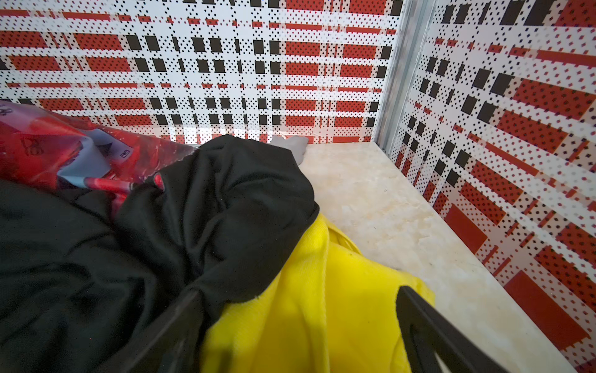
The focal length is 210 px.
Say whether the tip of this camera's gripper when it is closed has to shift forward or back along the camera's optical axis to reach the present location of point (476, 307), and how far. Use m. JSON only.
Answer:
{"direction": "forward", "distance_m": 0.111}

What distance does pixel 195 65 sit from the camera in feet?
1.333

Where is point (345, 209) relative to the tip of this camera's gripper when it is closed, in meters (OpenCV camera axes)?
(0.066, -0.012, 0.212)

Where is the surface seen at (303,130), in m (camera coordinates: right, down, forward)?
(0.007, -0.115, 0.498)

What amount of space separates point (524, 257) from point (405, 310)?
0.913 ft

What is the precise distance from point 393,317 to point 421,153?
33.5 centimetres

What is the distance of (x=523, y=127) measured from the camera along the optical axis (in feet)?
0.804

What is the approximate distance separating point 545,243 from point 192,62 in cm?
58.2

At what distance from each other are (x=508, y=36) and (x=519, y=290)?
11.54 inches

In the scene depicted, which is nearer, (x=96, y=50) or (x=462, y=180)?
(x=462, y=180)

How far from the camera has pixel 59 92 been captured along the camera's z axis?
0.397m

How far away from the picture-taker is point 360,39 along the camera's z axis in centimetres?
40.9

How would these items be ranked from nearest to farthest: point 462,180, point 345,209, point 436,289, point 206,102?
point 436,289, point 345,209, point 462,180, point 206,102

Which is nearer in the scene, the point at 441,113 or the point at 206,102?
the point at 441,113

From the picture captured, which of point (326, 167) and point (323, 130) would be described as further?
point (323, 130)

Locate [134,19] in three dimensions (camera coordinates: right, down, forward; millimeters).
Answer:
(-283, -259, 354)

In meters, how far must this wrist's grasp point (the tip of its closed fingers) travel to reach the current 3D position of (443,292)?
0.200

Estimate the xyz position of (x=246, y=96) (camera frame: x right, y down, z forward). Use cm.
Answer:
(-11.7, -17.4, 45.2)

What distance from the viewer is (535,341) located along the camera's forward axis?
0.185 meters

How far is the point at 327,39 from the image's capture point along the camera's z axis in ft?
1.329

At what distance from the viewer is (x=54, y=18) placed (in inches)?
13.31

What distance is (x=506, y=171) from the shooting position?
26.5cm

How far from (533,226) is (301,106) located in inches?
16.11

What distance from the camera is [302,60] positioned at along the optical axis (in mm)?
422

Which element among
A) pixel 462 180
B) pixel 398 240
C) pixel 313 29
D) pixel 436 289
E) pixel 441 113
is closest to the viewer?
pixel 436 289

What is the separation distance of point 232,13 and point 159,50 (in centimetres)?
15.2

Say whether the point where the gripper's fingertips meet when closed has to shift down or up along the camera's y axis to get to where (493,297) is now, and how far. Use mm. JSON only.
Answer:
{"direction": "down", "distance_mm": 61}
